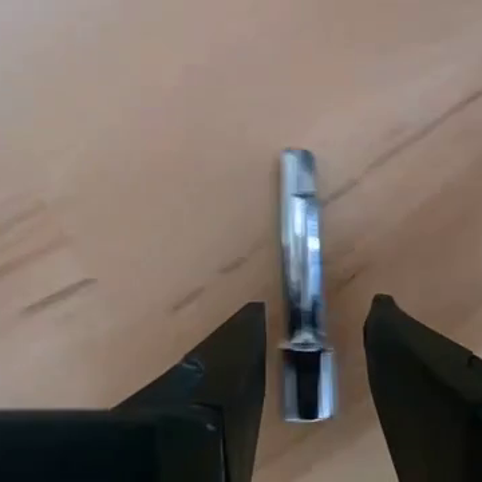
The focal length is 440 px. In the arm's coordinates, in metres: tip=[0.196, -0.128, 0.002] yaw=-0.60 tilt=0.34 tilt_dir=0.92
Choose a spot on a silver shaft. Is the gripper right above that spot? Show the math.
Silver shaft: at (309, 388)
Spot straight below the gripper: (310, 317)
Error right in the picture ≈ -0.001 m
Error up in the picture ≈ -0.019 m
Picture right, in the arm's axes = (cos(yaw), sin(yaw)) = (cos(-0.60), sin(-0.60)) = (0.825, -0.565)
Picture up, in the arm's axes = (-sin(yaw), cos(yaw)) = (0.565, 0.825)
Move = error right × picture right + error up × picture up = -0.001 × (0.825, -0.565) + (-0.019) × (0.565, 0.825) = (-0.012, -0.015) m
Target = tip + move = (0.196, -0.128) + (-0.012, -0.015) = (0.184, -0.143) m
Distance to move = √((-0.012)² + (-0.015)²) = 0.019 m
Lined up (within 0.02 m)? 0.019 < 0.02, so yes
